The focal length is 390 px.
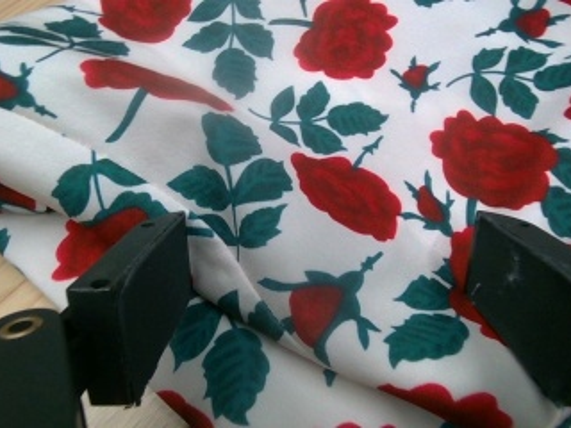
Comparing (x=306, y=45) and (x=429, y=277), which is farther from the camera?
(x=306, y=45)

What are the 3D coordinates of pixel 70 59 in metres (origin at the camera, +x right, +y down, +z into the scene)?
(-0.069, -0.050, 0.125)

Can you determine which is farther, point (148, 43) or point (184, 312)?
point (148, 43)

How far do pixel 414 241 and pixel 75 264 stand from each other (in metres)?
0.08

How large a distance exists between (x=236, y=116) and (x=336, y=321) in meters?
0.07

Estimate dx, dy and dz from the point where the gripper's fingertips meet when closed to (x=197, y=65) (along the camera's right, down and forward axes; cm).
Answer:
(-4.0, -5.8, 1.7)

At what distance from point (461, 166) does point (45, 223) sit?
4.42 inches

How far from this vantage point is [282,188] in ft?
0.34

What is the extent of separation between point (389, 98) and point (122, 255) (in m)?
0.09

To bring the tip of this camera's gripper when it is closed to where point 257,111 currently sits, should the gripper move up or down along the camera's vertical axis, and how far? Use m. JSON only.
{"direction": "up", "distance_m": 0.040}

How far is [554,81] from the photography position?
4.86 inches

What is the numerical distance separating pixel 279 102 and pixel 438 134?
50mm

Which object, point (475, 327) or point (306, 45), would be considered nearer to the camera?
point (475, 327)

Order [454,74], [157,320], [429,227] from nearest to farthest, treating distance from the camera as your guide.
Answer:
[157,320], [429,227], [454,74]

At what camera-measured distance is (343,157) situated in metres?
0.11

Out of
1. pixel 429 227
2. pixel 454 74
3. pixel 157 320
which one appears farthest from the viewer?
pixel 454 74

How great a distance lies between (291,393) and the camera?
83mm

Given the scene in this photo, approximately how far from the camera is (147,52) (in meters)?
0.14

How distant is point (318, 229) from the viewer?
3.81 inches

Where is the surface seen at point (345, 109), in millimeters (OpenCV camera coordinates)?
(19, -32, 120)

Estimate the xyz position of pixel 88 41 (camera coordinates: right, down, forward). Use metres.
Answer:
(-0.069, -0.060, 0.136)

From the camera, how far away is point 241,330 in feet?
0.29

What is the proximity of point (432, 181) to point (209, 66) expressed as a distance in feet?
0.27

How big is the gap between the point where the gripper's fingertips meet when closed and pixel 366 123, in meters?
0.04

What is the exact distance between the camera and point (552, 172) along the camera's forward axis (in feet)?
0.34

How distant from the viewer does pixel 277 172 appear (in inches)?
4.11

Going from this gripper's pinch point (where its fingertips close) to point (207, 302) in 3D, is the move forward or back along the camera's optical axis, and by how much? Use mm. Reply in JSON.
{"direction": "back", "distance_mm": 20}
